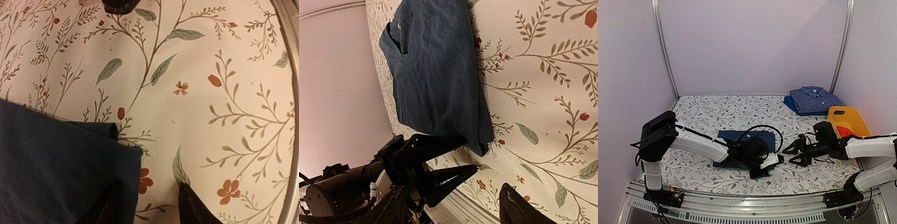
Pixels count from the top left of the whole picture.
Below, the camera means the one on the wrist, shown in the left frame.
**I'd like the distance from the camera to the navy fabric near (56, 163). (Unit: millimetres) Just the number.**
92

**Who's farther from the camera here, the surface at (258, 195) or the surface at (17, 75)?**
surface at (17, 75)

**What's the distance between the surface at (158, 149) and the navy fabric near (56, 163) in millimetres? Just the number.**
70

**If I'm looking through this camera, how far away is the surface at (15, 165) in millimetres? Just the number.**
93

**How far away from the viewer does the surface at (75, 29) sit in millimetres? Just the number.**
129

